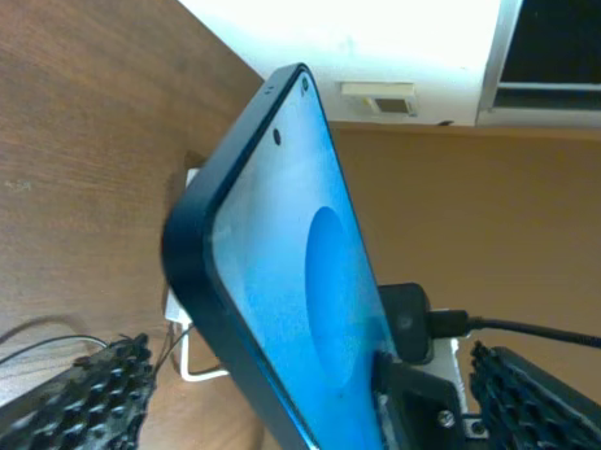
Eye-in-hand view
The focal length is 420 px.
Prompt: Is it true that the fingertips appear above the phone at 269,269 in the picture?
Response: No.

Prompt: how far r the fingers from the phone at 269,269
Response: I estimate 3.5cm.

